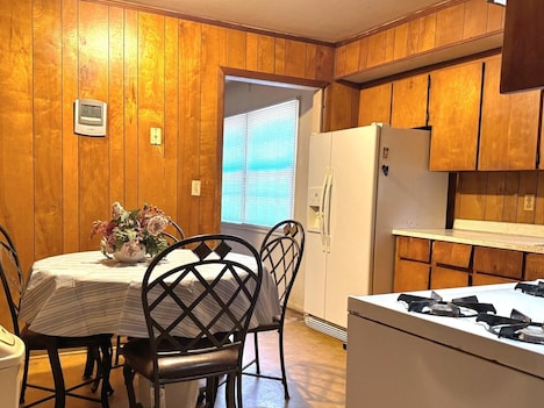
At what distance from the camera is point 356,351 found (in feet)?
4.24

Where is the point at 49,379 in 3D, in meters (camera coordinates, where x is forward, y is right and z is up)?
(2.99, -1.32, -1.04)

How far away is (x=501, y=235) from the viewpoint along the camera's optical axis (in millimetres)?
3481

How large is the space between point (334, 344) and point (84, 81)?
2588 mm

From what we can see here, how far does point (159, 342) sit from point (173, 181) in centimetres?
198

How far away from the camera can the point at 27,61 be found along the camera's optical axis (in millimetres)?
3428

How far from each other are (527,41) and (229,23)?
337cm

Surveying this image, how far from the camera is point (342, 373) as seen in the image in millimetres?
3217

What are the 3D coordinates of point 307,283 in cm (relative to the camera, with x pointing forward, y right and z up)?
(435, 30, -67)

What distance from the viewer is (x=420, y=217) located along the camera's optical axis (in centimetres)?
387

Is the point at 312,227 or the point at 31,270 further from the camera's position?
the point at 312,227

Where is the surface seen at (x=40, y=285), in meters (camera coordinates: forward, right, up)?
(2.17, -0.99, -0.35)

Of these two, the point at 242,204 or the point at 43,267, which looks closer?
the point at 43,267

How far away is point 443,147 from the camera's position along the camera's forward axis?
378 cm

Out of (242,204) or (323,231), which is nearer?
(323,231)

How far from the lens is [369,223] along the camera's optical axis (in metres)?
3.69

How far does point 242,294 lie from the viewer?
2.28m

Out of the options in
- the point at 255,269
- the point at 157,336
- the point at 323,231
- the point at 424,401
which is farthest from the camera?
the point at 323,231

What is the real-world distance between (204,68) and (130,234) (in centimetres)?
193

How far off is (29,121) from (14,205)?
1.84 feet

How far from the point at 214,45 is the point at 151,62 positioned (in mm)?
522

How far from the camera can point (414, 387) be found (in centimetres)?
113

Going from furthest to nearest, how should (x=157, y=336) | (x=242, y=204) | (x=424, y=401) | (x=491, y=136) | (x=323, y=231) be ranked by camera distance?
(x=242, y=204)
(x=323, y=231)
(x=491, y=136)
(x=157, y=336)
(x=424, y=401)
